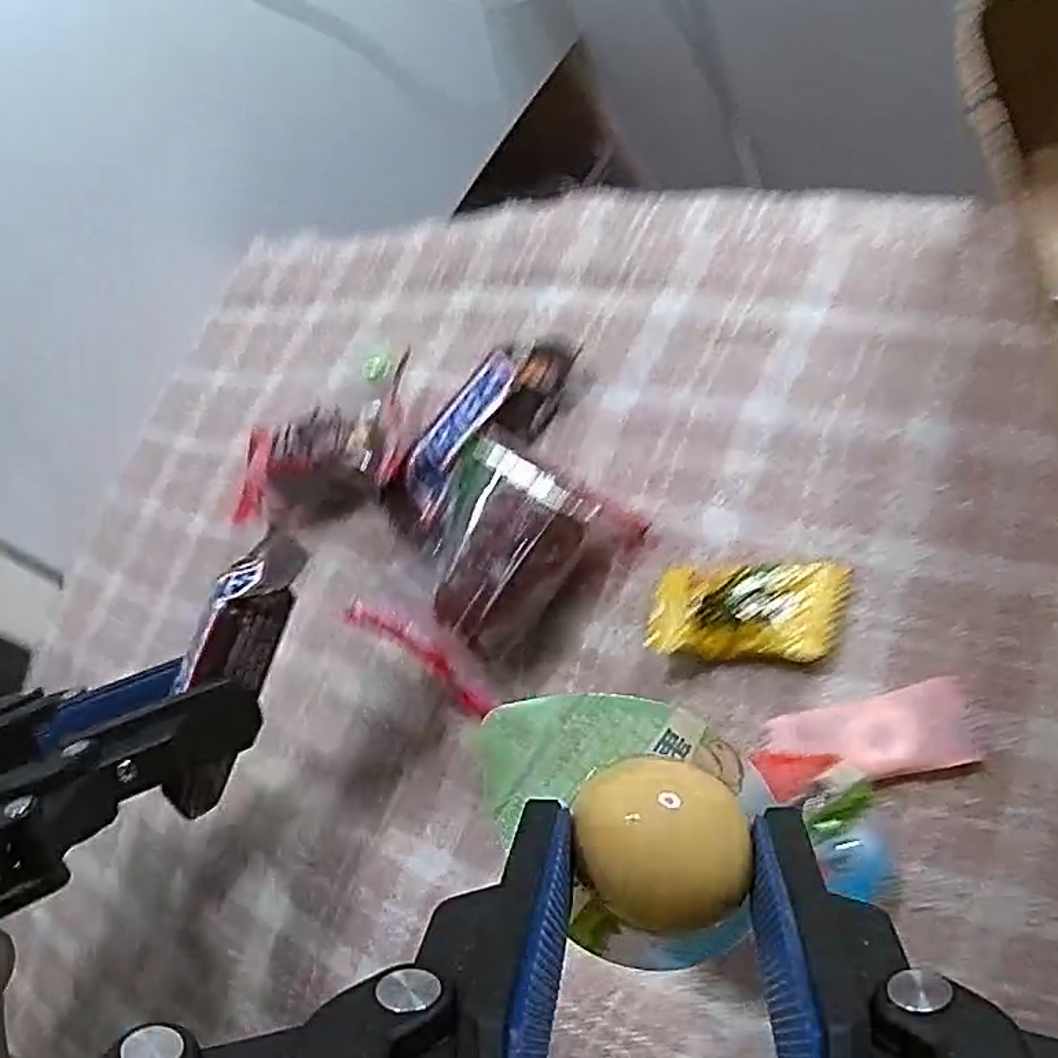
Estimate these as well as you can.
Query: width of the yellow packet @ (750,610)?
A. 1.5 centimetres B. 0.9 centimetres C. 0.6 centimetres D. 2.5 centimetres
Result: D
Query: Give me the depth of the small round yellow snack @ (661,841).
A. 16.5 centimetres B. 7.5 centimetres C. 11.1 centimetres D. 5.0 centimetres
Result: C
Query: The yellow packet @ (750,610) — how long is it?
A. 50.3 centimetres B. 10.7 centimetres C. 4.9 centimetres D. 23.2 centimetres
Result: C
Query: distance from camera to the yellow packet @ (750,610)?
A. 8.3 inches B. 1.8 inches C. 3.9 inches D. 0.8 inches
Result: A
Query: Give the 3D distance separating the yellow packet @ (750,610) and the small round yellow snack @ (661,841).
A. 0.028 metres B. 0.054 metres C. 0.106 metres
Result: C
